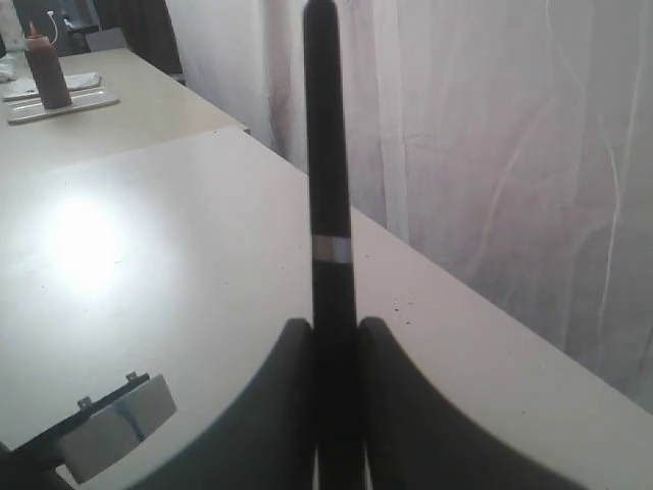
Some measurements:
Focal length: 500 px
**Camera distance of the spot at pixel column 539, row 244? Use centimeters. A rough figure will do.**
54 cm

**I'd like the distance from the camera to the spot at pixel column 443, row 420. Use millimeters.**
75 mm

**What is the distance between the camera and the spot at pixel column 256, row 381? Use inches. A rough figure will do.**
4 in

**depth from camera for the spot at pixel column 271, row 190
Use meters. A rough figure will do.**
0.74 m

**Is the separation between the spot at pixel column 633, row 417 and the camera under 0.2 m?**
no

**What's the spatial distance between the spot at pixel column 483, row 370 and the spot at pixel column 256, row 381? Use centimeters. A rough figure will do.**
35 cm

